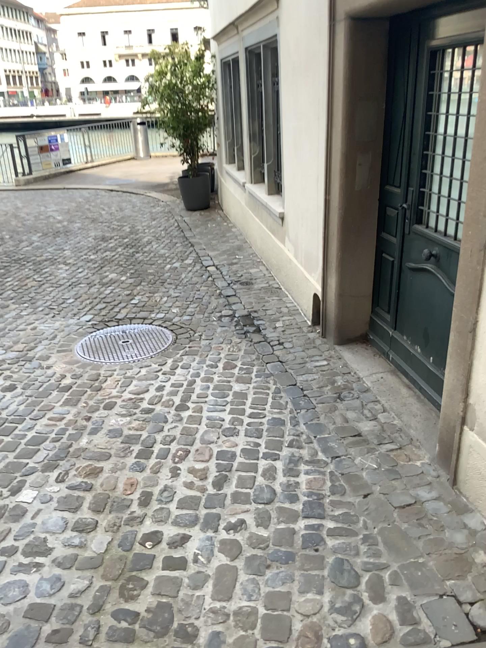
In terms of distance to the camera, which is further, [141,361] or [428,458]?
[141,361]

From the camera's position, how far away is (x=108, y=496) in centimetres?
232

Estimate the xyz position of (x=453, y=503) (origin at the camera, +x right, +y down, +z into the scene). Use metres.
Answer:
(0.87, 0.77, 2.21)

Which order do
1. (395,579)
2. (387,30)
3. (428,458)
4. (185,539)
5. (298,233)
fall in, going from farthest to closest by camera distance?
(298,233), (387,30), (428,458), (185,539), (395,579)

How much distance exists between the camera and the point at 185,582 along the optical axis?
1.89 m

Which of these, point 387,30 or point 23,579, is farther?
point 387,30

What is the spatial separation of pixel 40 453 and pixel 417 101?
2.61 meters

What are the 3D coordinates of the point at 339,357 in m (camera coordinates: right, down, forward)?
(0.65, 0.27, 3.57)

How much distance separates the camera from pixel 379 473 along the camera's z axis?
2428 millimetres

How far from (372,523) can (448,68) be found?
2085mm

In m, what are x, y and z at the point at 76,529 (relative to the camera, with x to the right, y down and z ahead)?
(-0.66, 0.85, 2.14)

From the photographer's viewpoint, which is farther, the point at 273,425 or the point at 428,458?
the point at 273,425

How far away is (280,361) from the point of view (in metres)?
3.55

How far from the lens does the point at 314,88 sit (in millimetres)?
3746

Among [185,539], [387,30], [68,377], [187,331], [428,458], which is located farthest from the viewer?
[187,331]

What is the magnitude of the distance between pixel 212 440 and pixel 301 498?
0.60 metres

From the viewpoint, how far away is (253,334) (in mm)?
3988

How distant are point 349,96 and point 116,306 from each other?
2591mm

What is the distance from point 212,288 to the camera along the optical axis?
4969 mm

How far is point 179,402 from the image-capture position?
3.08 metres

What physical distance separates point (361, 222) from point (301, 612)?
92.0 inches

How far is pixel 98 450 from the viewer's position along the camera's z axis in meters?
2.64

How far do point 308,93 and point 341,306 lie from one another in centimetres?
156
